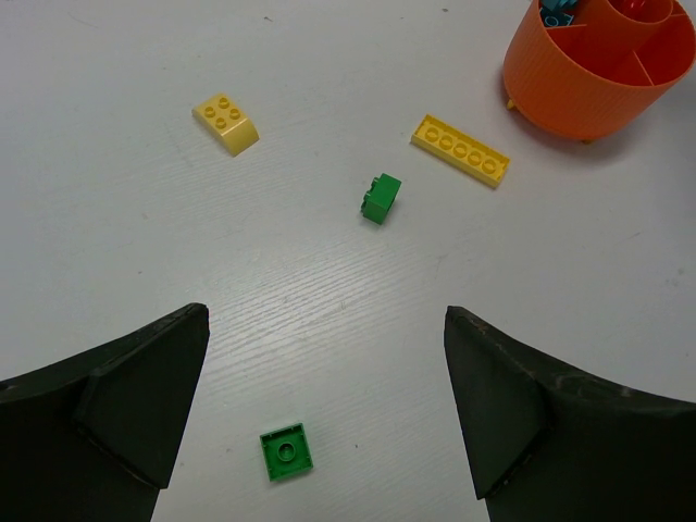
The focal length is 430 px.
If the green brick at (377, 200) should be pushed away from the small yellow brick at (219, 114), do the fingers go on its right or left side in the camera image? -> Left
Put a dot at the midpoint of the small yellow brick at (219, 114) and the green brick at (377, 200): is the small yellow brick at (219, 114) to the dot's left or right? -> Left
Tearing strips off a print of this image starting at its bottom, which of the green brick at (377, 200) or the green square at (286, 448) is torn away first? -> The green square
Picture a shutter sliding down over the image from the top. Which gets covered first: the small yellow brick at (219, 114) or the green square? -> The small yellow brick
